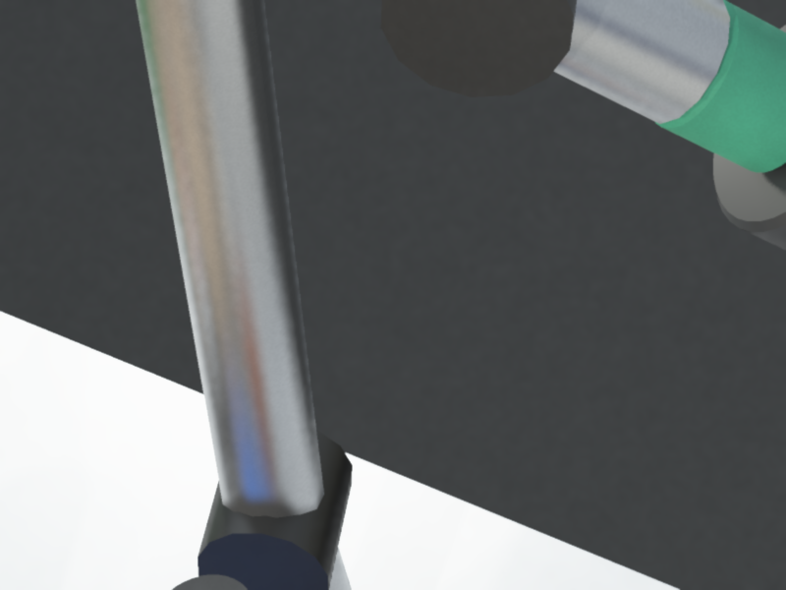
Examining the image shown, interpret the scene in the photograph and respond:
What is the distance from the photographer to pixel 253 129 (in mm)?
702

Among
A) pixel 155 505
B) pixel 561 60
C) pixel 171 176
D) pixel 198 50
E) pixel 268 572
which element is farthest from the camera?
pixel 155 505

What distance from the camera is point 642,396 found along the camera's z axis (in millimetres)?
2055

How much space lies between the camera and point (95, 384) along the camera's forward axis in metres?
1.137

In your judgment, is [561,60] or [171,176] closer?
[561,60]

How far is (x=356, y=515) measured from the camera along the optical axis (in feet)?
3.406

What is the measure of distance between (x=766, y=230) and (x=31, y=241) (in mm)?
1822

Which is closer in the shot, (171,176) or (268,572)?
(171,176)

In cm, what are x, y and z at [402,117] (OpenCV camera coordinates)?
(1.0, -19.9, 242.9)

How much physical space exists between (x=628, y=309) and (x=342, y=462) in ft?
4.267

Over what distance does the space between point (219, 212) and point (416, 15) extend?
158mm

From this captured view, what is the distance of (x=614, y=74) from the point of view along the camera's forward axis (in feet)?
2.000

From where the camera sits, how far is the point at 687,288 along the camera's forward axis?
7.050 ft

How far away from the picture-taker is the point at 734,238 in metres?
2.189

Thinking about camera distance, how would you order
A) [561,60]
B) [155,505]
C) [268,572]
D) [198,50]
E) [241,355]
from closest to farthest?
[561,60], [198,50], [241,355], [268,572], [155,505]

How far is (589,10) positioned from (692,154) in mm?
1719

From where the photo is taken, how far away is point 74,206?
2.422 meters

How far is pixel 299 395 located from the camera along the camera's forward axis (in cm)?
79.6

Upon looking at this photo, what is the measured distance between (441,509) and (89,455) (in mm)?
191

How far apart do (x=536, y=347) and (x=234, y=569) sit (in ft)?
4.270

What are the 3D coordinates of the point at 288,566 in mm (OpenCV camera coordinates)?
(-40, 105, 837)

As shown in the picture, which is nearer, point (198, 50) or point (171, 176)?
point (198, 50)

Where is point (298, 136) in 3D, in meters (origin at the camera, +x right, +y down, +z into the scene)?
(-0.107, -0.179, 2.439)
